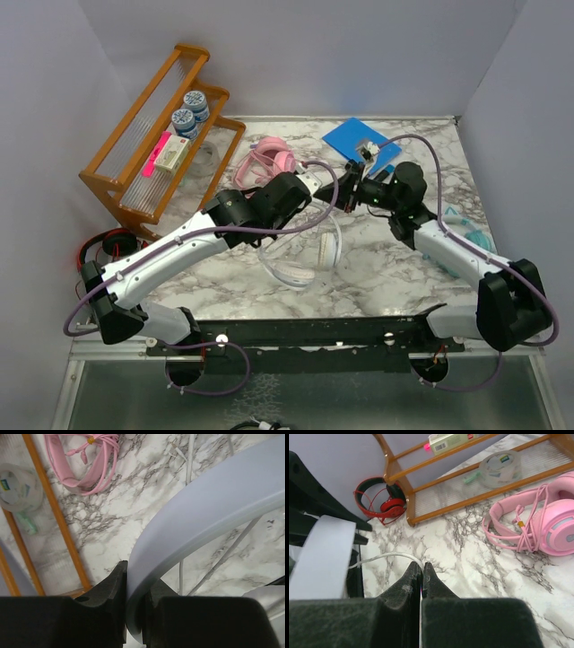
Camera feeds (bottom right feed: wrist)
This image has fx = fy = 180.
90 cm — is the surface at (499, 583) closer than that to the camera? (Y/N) Y
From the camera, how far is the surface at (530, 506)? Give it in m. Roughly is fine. Somewhere near 0.44 m.
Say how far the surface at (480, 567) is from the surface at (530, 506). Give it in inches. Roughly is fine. Roughly 8 in in a straight line.
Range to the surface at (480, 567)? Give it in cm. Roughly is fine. Maybe 40 cm.
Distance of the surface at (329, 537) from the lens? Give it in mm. The depth is 146 mm.
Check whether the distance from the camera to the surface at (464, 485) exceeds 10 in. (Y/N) Y
